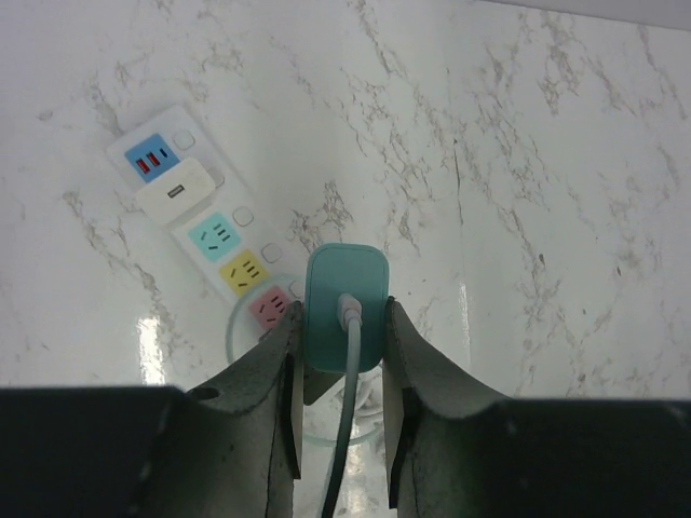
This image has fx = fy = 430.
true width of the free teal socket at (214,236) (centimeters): 3.4
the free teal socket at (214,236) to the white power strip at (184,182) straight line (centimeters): 6.9
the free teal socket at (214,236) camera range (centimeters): 37.6
